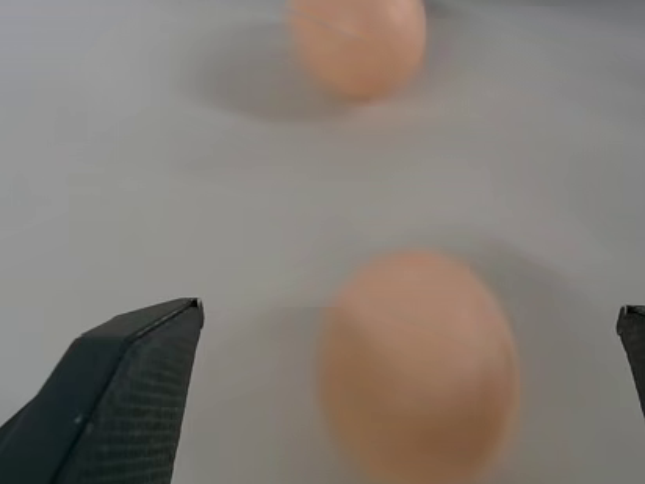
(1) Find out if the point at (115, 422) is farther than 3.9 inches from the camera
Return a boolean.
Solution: false
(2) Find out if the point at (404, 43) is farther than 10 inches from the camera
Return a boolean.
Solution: false
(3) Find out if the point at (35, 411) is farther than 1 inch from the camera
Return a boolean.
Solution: true
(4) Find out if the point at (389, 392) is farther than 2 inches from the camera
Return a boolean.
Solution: true
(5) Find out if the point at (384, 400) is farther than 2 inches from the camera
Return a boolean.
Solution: true
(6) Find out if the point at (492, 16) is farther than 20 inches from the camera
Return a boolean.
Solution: false
